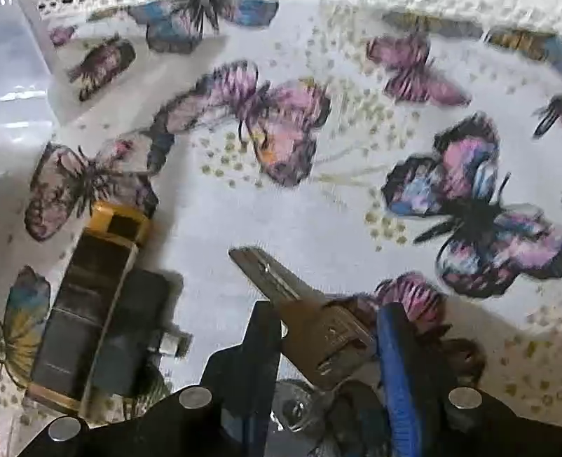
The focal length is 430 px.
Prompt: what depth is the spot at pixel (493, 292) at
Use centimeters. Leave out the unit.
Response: 13.3

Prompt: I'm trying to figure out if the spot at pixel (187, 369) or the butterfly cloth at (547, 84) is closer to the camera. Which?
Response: spot at pixel (187, 369)

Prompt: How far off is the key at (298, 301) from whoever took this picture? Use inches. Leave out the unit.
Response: 5.5

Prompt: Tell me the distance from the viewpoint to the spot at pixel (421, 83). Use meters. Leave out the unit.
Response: 0.181

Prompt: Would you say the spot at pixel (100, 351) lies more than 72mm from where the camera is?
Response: Yep.

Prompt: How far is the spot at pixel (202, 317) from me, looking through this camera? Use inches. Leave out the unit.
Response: 5.5

